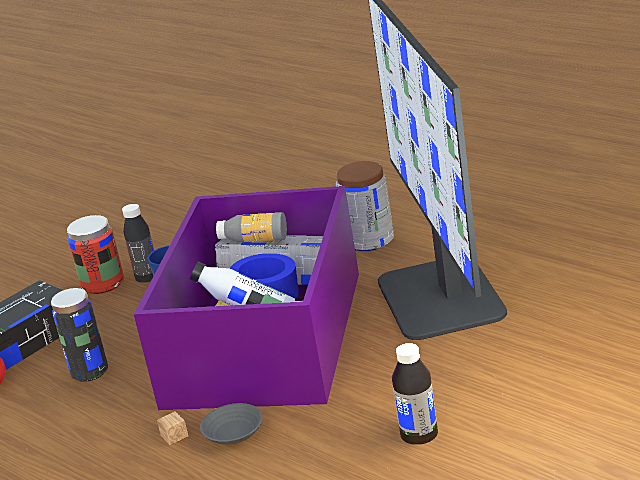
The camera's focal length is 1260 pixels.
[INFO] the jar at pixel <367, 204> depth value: 2.2 metres
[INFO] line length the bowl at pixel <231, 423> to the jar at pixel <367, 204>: 0.5 metres
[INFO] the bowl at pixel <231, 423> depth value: 1.8 metres
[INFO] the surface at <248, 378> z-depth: 1.8 metres
